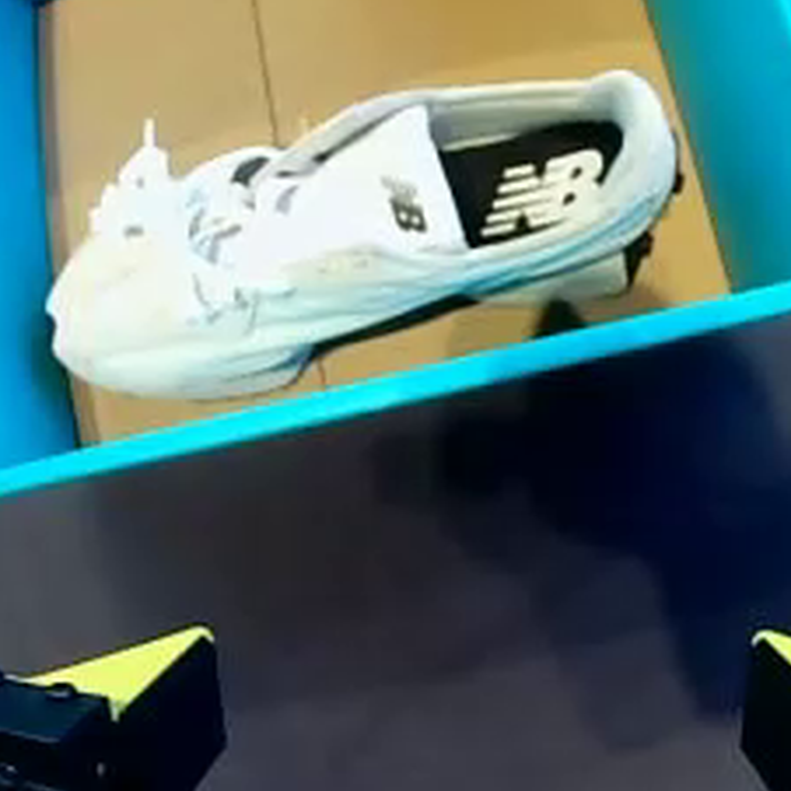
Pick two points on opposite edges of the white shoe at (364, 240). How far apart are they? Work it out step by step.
Real size ≈ 8.8 cm
Endpoints: (342, 108), (380, 332)
Size in the image = √((380 − 342)² + (332 − 108)²) = 227 px
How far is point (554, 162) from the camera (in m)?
0.316
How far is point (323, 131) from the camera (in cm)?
26.0
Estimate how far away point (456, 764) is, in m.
0.362
